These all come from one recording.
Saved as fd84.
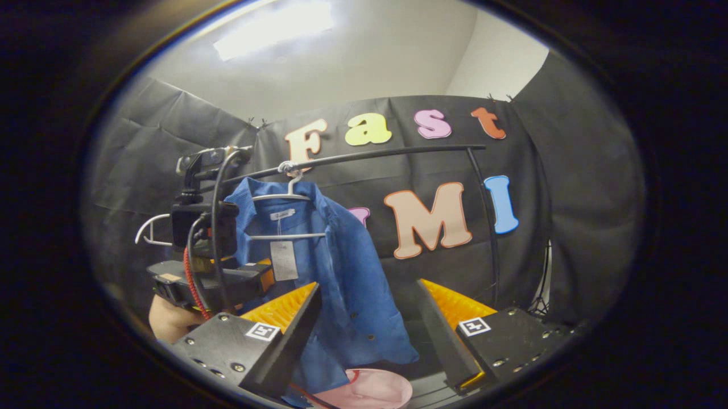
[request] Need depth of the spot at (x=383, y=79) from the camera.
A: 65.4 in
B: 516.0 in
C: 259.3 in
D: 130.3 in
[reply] A
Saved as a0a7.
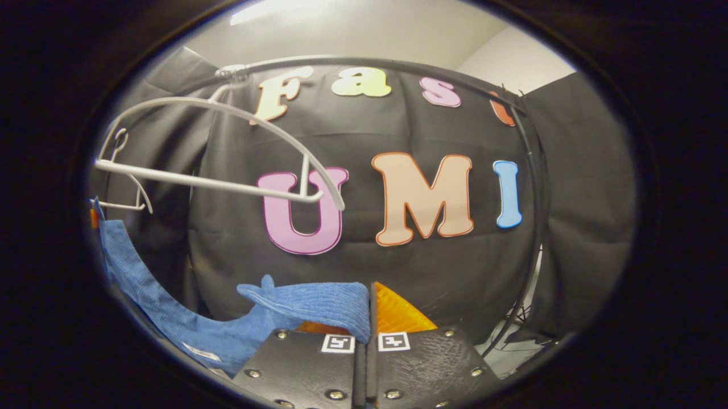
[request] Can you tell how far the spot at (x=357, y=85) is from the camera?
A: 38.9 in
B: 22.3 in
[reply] B
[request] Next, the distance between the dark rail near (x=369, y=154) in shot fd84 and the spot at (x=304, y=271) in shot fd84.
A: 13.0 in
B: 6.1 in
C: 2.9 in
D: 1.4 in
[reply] A
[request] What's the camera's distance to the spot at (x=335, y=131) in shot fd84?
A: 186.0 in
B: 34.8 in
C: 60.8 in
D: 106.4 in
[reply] B
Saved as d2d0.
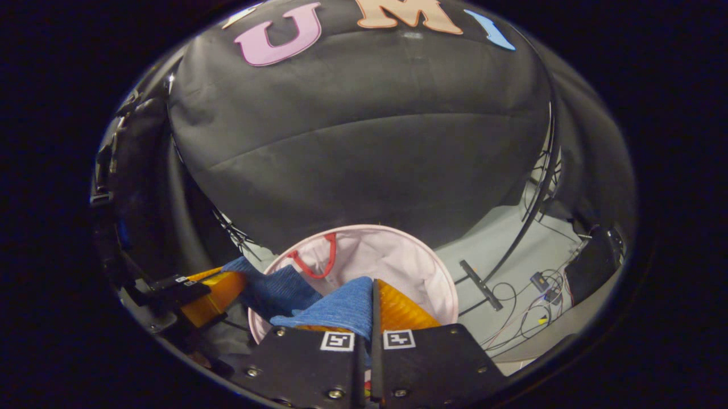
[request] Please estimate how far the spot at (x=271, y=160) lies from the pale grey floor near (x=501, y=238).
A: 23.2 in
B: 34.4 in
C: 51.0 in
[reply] C
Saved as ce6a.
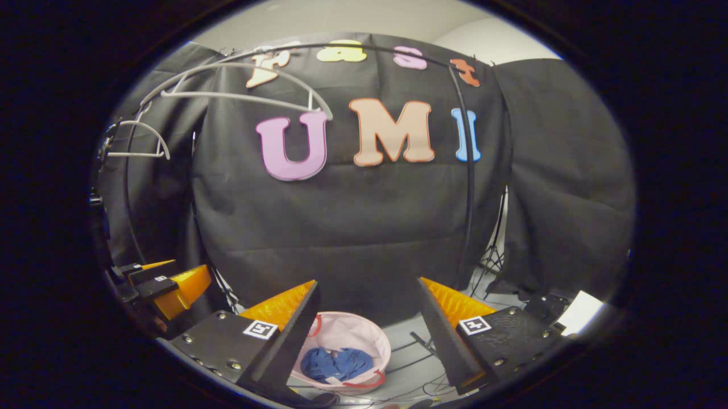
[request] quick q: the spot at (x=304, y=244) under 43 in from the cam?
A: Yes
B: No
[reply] A
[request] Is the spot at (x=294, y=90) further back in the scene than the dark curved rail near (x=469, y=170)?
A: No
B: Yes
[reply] B
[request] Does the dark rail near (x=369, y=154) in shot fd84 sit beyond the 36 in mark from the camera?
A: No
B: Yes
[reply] A
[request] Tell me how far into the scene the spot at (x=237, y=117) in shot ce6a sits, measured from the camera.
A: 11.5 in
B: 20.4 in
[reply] B
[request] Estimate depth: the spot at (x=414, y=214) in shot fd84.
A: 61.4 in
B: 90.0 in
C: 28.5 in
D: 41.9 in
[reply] C
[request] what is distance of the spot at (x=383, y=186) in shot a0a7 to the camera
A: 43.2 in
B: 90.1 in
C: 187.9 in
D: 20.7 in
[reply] D
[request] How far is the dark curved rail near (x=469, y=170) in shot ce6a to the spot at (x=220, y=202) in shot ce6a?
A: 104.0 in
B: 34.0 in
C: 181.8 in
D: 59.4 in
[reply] B
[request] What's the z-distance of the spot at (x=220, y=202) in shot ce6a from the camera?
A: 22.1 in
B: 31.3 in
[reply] A
